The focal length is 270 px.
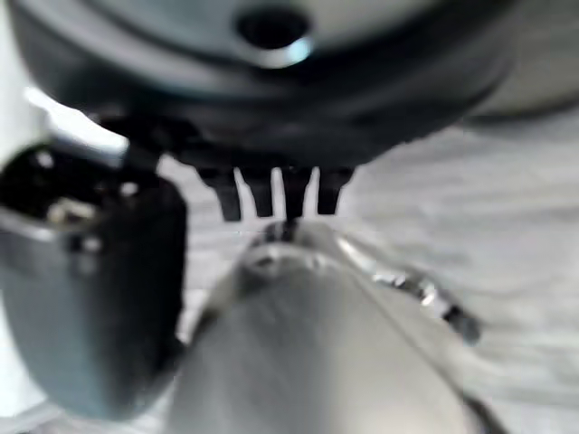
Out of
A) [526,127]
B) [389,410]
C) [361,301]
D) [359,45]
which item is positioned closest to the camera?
[359,45]

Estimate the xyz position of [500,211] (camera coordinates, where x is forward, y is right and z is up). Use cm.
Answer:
(54.2, 42.1, 3.0)

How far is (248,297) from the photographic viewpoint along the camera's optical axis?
9.6cm

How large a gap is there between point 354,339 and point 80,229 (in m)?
0.079

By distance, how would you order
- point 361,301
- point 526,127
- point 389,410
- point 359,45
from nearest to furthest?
point 359,45
point 389,410
point 361,301
point 526,127

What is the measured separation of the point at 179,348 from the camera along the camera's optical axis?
0.079m

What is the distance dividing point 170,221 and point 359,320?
0.226 ft

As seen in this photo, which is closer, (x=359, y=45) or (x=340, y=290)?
(x=359, y=45)

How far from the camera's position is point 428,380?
88 millimetres

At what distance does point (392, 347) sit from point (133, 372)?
0.250ft

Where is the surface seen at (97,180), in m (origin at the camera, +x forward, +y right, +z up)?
(0.056, -0.039, 0.009)

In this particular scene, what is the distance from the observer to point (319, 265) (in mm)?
110

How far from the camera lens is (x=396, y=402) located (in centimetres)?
7.6

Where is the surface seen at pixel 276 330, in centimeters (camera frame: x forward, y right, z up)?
(8.8, -0.4, -3.4)

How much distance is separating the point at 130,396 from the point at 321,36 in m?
0.089

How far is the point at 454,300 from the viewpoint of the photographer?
573 millimetres

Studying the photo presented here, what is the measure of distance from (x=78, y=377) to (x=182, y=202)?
0.045 meters

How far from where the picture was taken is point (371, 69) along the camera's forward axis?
0.047 m

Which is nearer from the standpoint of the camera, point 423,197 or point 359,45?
point 359,45

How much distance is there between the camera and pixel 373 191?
2.126 feet

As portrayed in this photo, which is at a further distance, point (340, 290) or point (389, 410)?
point (340, 290)

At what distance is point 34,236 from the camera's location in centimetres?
4.6

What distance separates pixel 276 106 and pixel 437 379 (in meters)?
0.098
